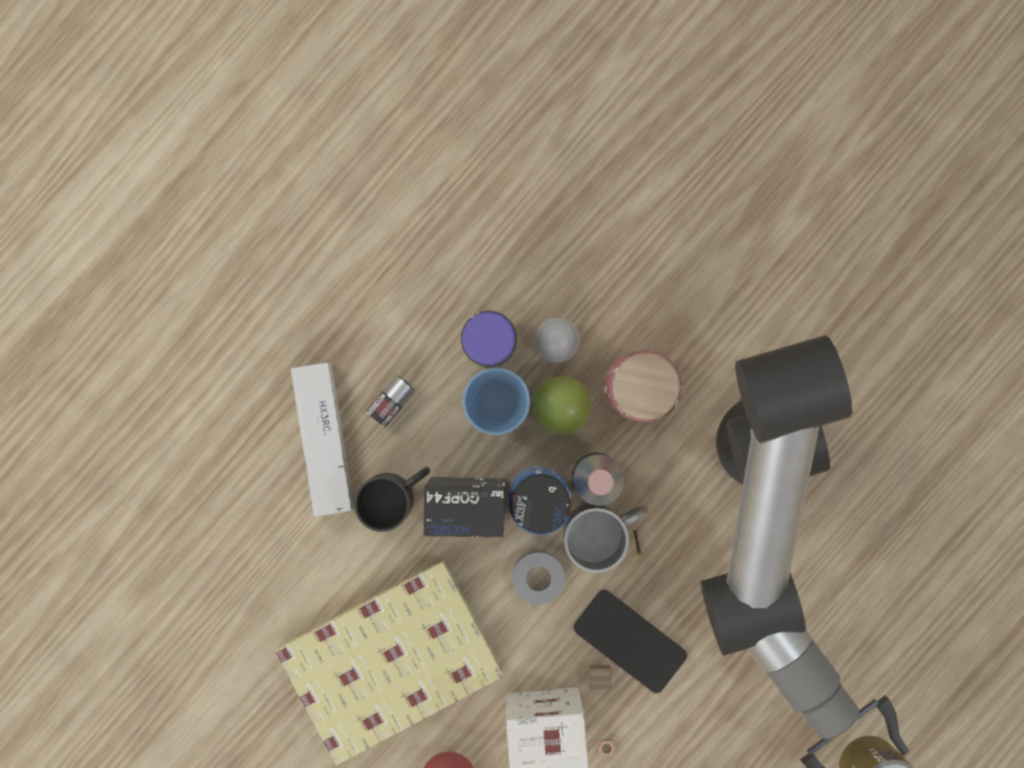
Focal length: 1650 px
how far away is the phone seen at (630, 641) from the camera in this shot
Give it in cm. Number only.
Answer:
211
How far from the camera would you say the jar seen at (643, 386) is? Give it in cm. Number only.
Answer:
197
If I'm looking through this camera, how far away is the spot at pixel (453, 282)? Give it in cm. Number only.
Answer:
211
What's the depth of the spot at pixel (488, 335) in this frame? Give it in cm. Number only.
Answer:
198
